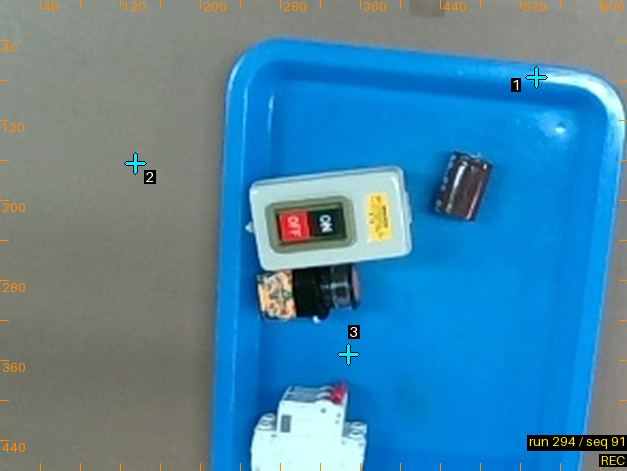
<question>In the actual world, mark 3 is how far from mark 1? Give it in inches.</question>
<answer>9.2</answer>
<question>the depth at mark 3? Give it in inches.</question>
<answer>23.7</answer>
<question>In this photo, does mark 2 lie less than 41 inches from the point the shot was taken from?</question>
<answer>Yes</answer>
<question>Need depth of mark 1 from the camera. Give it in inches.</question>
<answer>21.1</answer>
